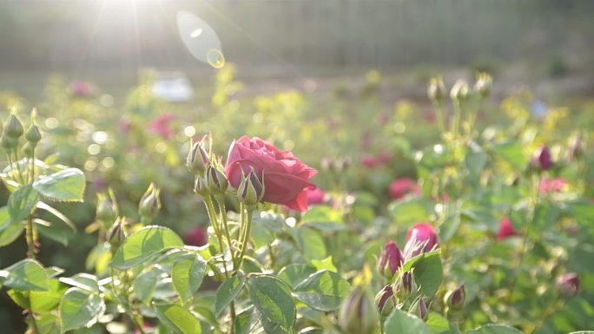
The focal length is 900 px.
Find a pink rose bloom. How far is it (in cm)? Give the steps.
Location: (272, 171)
Edges: (229, 147), (306, 192)
Apparent size = sqrt((306 - 229)**2 + (192 - 147)**2) = 89 px
True size ~ 7.4 cm
Depth = focal length * true size / apparent size = 900 * 7.4 / 89 = 74.8 cm
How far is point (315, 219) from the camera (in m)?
0.94
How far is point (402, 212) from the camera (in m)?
1.10
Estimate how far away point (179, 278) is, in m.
0.74
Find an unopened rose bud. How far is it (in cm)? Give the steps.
Location: (390, 260)
Edges: (386, 278), (393, 242)
Apparent size = sqrt((393 - 386)**2 + (278 - 242)**2) = 37 px
True size ~ 3.2 cm
Depth = focal length * true size / apparent size = 900 * 3.2 / 37 = 77.8 cm
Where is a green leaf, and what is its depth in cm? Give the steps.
Location: (145, 245)
Edges: (111, 261), (174, 232)
Apparent size = sqrt((174 - 111)**2 + (261 - 232)**2) = 69 px
True size ~ 5.9 cm
Depth = focal length * true size / apparent size = 900 * 5.9 / 69 = 77.0 cm
